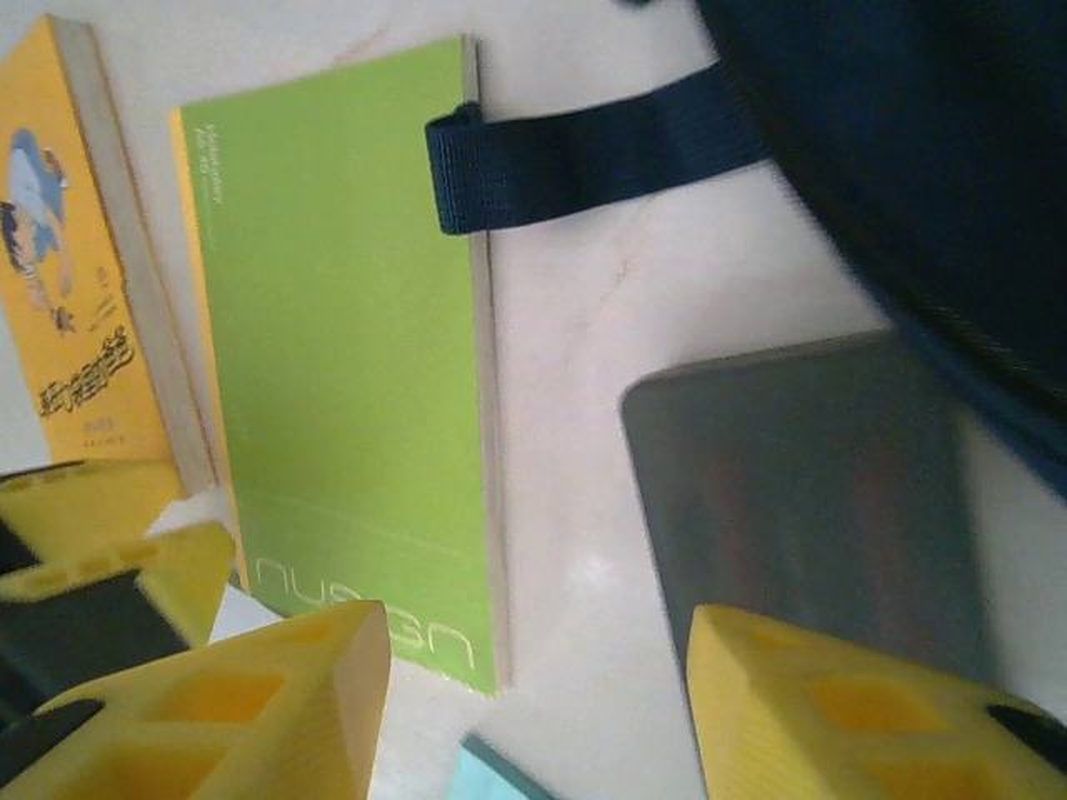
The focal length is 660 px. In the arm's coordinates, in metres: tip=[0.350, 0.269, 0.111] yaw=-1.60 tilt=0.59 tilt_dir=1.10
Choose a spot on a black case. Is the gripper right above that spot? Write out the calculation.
Black case: at (801, 492)
Where the gripper would land: (701, 483)
Offset right in the image ≈ 0.023 m
Offset up in the image ≈ 0.003 m
Image right, in the arm's axes = (cos(yaw), sin(yaw)) = (cos(-1.60), sin(-1.60)) = (-0.029, -1.000)
Image up, in the arm's axes = (-sin(yaw), cos(yaw)) = (1.000, -0.029)
Move = offset right × image right + offset up × image up = 0.023 × (-0.029, -1.000) + 0.003 × (1.000, -0.029) = (0.002, -0.023) m
Goal = tip + move = (0.350, 0.269) + (0.002, -0.023) = (0.352, 0.246) m
Length of the move = √(0.002² + (-0.023)²) = 0.023 m
Lined up (within 0.02 m)? 0.023 ≥ 0.02, so no
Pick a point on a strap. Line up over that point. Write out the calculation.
Strap: at (584, 147)
Where the gripper would land: (701, 483)
Offset right in the image ≈ -0.037 m
Offset up in the image ≈ 0.079 m
Image right, in the arm's axes = (cos(yaw), sin(yaw)) = (cos(-1.60), sin(-1.60)) = (-0.029, -1.000)
Image up, in the arm's axes = (-sin(yaw), cos(yaw)) = (1.000, -0.029)
Move = offset right × image right + offset up × image up = -0.037 × (-0.029, -1.000) + 0.079 × (1.000, -0.029) = (0.080, 0.035) m
Goal = tip + move = (0.350, 0.269) + (0.080, 0.035) = (0.430, 0.304) m
Length of the move = √(0.080² + 0.035²) = 0.087 m
Lined up already (within 0.02 m)? 0.087 ≥ 0.02, so no
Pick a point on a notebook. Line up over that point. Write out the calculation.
Notebook: at (350, 334)
Where the gripper would land: (701, 483)
Offset right in the image ≈ -0.136 m
Offset up in the image ≈ 0.025 m
Image right, in the arm's axes = (cos(yaw), sin(yaw)) = (cos(-1.60), sin(-1.60)) = (-0.029, -1.000)
Image up, in the arm's axes = (-sin(yaw), cos(yaw)) = (1.000, -0.029)
Move = offset right × image right + offset up × image up = -0.136 × (-0.029, -1.000) + 0.025 × (1.000, -0.029) = (0.029, 0.135) m
Goal = tip + move = (0.350, 0.269) + (0.029, 0.135) = (0.379, 0.404) m
Length of the move = √(0.029² + 0.135²) = 0.138 m
Lined up already (within 0.02 m)? 0.138 ≥ 0.02, so no
